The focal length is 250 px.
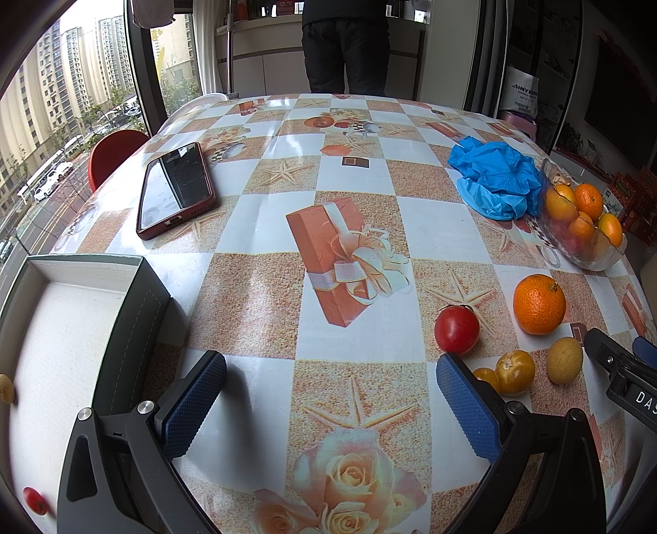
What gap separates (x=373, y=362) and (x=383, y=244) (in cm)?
7.7

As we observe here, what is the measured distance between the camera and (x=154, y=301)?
11.1cm

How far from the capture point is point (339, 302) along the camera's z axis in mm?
132

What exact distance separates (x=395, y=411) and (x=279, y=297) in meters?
0.08

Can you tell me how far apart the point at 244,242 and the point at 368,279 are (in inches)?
3.28

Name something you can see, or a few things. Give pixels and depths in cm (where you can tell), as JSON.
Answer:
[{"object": "dimpled orange", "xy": [539, 304], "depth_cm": 10.4}, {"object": "desk", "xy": [263, 296], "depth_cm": 13.4}, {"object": "white-lined box", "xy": [62, 329]}, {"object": "standing person", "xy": [347, 45]}, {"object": "small red fruit", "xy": [35, 500]}, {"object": "tan fruit", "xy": [565, 360]}]

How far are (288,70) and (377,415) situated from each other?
5.162 ft

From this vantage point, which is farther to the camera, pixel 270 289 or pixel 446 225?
pixel 446 225

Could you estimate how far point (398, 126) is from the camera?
0.30 m

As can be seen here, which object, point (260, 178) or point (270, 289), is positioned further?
point (260, 178)

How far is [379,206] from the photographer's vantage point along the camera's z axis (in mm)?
181

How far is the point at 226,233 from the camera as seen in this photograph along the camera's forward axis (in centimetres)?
16.3

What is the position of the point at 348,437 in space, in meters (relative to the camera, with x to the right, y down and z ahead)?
(0.007, 0.066, 0.093)

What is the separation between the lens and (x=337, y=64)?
74.0 cm

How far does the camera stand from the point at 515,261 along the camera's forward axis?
0.502 feet

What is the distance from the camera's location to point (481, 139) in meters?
0.31

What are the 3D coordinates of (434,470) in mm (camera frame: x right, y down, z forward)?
(45, 83, 81)

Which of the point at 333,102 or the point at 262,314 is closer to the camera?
the point at 262,314
